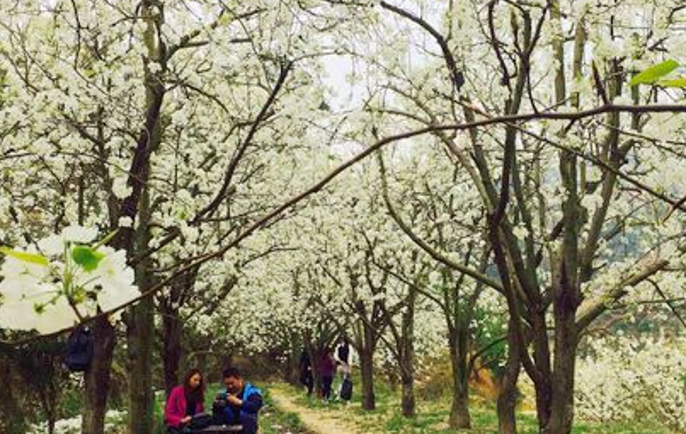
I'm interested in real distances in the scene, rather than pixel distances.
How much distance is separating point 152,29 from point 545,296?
20.5 feet

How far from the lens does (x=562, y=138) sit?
23.1 feet

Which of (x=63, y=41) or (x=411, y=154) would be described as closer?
(x=63, y=41)

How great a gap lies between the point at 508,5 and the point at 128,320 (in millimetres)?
7710

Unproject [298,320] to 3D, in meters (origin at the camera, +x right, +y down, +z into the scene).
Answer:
(-1.77, 4.19, 30.53)

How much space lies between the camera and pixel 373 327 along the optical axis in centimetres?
1972

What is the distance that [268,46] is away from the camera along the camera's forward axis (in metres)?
8.09

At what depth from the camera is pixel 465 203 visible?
15851 millimetres

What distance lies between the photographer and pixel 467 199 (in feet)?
51.2

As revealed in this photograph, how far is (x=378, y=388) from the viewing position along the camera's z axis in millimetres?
33000

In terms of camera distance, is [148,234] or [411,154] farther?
[411,154]

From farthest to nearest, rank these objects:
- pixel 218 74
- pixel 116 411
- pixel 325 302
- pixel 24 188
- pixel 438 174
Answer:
1. pixel 325 302
2. pixel 116 411
3. pixel 438 174
4. pixel 24 188
5. pixel 218 74

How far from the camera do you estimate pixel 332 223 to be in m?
17.6

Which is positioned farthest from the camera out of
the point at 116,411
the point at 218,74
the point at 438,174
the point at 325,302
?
the point at 325,302

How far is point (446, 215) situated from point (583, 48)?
7.80m

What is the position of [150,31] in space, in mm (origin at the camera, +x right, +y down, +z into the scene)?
(-2585, -2497, 10458)

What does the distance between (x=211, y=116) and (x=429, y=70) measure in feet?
12.5

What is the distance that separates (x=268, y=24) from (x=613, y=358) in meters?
16.7

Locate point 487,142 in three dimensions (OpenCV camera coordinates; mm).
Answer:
(2392, -1236, 12465)

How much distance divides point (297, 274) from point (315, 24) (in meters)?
21.0

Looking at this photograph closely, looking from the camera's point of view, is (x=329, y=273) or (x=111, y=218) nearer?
(x=111, y=218)

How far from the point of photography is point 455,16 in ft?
27.5

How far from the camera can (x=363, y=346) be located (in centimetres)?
2249
